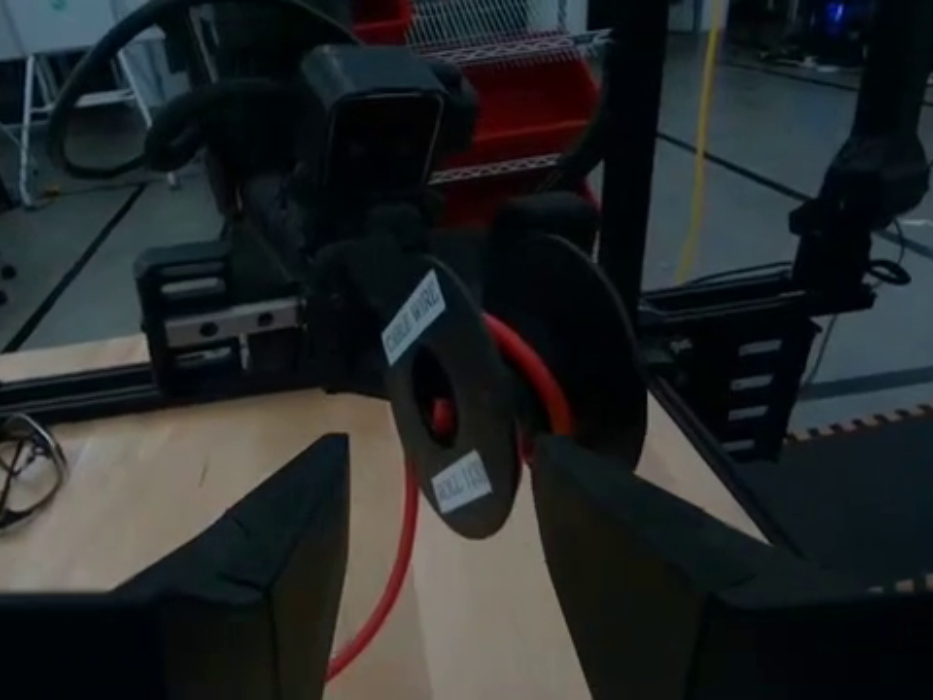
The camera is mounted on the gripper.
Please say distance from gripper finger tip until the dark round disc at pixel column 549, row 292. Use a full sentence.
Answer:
Distance from the claw tips to the dark round disc at pixel column 549, row 292 is estimated at 6cm.
